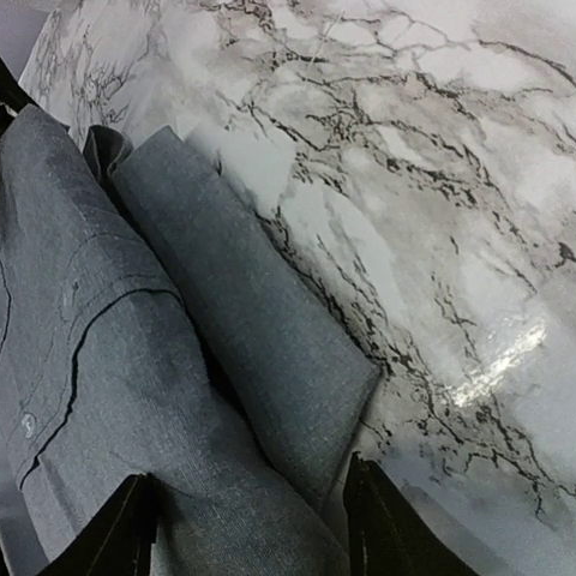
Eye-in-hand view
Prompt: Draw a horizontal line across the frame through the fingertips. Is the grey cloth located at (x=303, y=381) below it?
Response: no

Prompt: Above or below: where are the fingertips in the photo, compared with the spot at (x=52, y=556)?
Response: above

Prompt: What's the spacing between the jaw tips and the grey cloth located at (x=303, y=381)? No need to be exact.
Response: 4 centimeters

